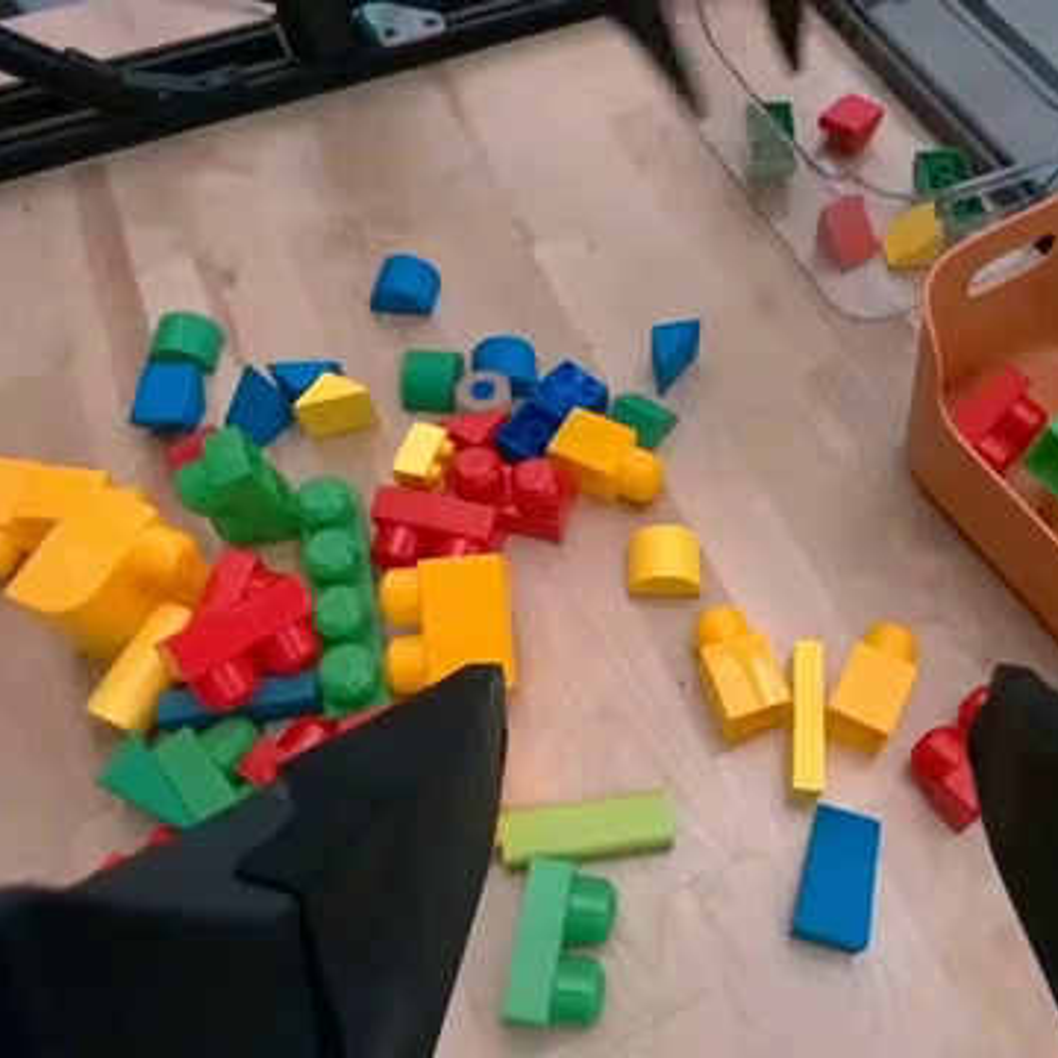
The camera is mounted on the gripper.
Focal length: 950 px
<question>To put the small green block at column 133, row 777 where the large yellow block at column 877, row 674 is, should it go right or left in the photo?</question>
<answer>right</answer>
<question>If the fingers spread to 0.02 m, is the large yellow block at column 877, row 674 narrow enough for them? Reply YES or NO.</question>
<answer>NO</answer>
